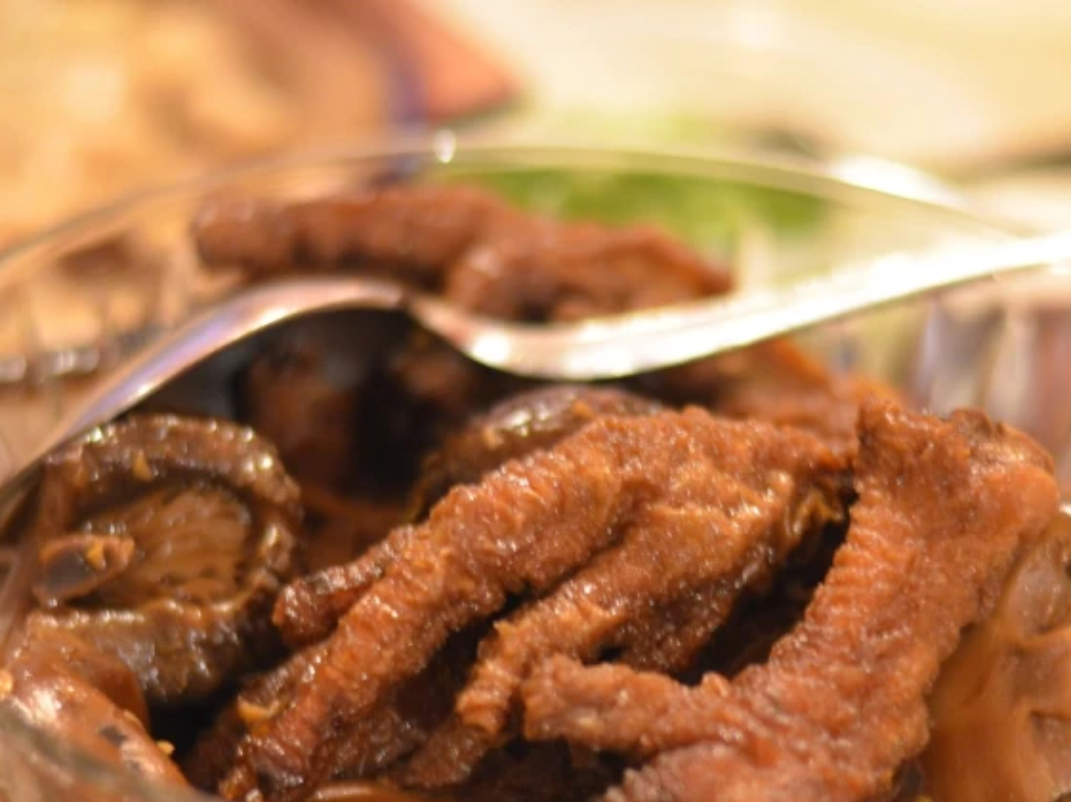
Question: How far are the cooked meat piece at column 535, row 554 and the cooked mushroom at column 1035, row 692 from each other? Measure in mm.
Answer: 63 mm

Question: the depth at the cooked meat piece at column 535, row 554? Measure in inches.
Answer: 10.7 in

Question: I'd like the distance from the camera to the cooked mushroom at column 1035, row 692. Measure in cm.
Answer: 26.8 cm

